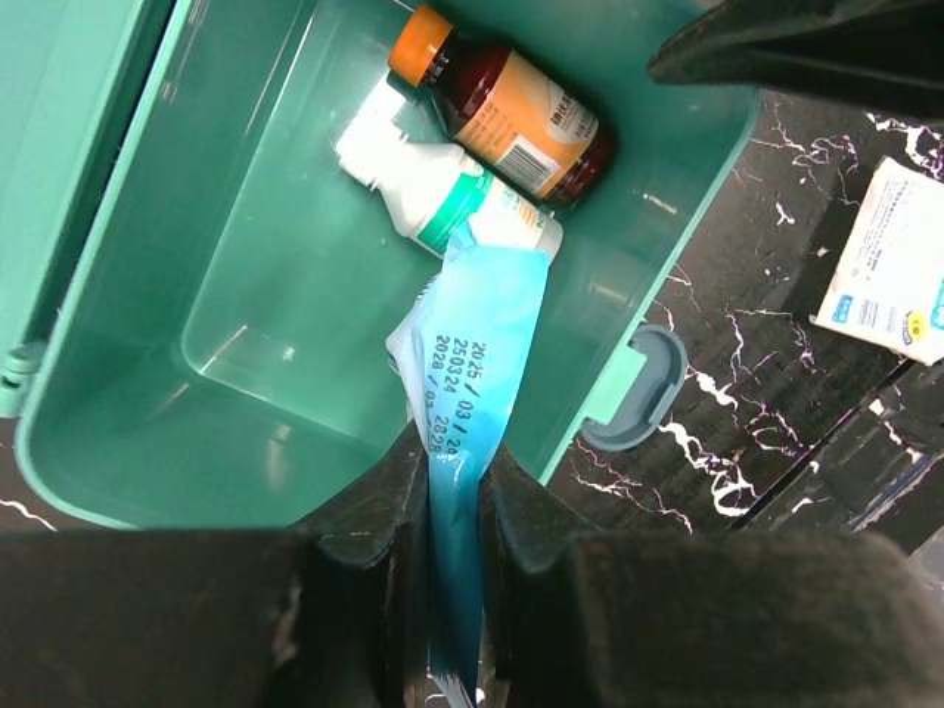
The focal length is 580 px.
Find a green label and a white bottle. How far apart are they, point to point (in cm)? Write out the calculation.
Green label: pixel (466, 195), depth ≈ 24.4 cm
White bottle: pixel (434, 185), depth ≈ 24.2 cm
Difference across the image ≈ 1.4 cm
Depth difference = 24.4 - 24.2 = 0.2 cm
Total distance = sqrt(difference across the image^2 + depth difference^2) = sqrt(1.4^2 + 0.2^2) = 1.4 cm
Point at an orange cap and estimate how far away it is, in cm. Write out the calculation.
Position in the image: (418, 44)
Opposite edges: (400, 33), (435, 54)
Span in the image = sqrt((435 - 400)^2 + (54 - 33)^2) = 41 px
Physical span ≈ 1.6 cm
Distance from the camera = focal length * physical span / span in the image = 580 * 1.6 / 41 = 22.6 cm
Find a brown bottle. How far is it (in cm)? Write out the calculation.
Position in the image: (503, 109)
Opposite edges: (403, 31), (595, 180)
Span in the image = sqrt((595 - 403)^2 + (180 - 31)^2) = 243 px
Physical span ≈ 10.0 cm
Distance from the camera = focal length * physical span / span in the image = 580 * 10.0 / 243 = 23.9 cm
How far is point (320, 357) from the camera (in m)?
0.299
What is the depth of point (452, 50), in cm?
23.5
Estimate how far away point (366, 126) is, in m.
0.240
